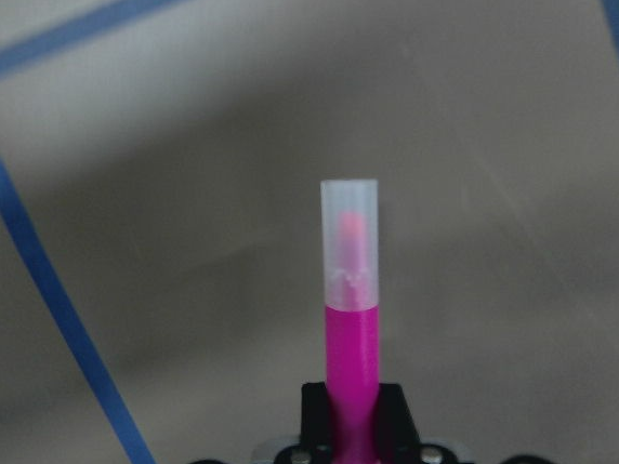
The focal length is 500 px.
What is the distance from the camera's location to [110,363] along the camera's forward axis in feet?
0.69

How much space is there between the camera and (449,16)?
177 mm

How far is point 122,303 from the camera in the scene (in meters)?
0.20

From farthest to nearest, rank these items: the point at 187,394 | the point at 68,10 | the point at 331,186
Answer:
the point at 187,394, the point at 68,10, the point at 331,186

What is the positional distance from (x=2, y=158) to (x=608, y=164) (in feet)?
0.75

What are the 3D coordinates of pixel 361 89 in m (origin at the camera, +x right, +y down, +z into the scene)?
(0.019, -0.052, 0.183)

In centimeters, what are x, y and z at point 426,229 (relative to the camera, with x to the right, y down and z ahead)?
(4.5, -0.1, 19.3)

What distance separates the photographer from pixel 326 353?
14.5 cm

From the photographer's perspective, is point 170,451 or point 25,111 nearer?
point 25,111

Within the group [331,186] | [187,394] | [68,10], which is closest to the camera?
[331,186]

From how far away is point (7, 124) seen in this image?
0.19 metres

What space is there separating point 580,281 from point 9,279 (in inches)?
8.94

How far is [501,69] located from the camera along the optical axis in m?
0.18

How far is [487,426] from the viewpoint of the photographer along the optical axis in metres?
0.21

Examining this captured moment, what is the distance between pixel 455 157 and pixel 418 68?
0.115 ft

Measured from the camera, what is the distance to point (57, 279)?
7.96 inches

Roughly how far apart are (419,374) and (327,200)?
0.333 ft

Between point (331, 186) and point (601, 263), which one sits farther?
point (601, 263)

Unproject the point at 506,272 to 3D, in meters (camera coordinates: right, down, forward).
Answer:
(0.077, 0.016, 0.195)

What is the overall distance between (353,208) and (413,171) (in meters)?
0.06

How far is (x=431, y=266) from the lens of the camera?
196 millimetres

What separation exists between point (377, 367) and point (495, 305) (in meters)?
0.08
